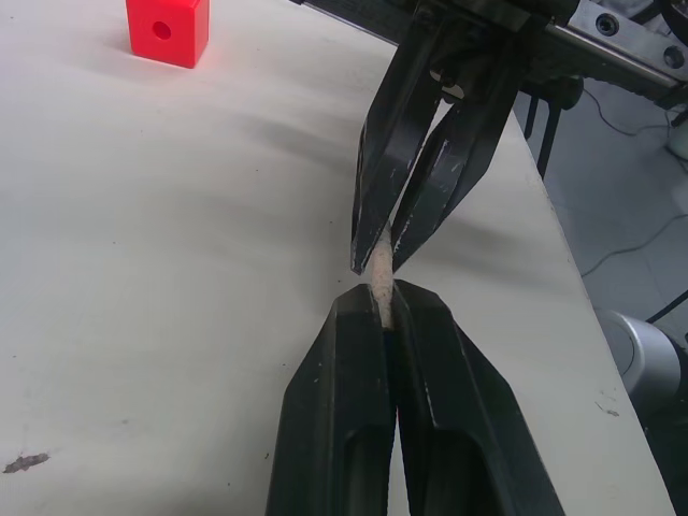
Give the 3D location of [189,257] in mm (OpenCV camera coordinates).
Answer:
(-45, 0, 122)

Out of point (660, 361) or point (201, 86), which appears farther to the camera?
point (660, 361)

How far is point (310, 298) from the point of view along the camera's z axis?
121mm

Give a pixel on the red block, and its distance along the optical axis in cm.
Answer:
(166, 29), 18.4 cm

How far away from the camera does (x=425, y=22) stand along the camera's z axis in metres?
0.11

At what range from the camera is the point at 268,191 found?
0.15m

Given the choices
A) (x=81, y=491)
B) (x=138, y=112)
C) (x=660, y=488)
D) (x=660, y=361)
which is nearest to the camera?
(x=81, y=491)

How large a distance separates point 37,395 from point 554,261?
16.9 centimetres

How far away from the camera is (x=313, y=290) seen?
12.2 cm

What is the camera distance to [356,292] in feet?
0.29

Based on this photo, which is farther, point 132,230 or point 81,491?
point 132,230

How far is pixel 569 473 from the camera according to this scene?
10.9cm

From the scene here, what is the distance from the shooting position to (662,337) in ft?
1.01

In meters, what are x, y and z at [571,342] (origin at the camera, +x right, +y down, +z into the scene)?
(0.076, 0.029, 0.139)

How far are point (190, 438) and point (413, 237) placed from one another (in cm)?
7.5

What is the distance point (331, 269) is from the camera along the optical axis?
12.7 centimetres

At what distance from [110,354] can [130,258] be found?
1.14 inches

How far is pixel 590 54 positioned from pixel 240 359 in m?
0.12
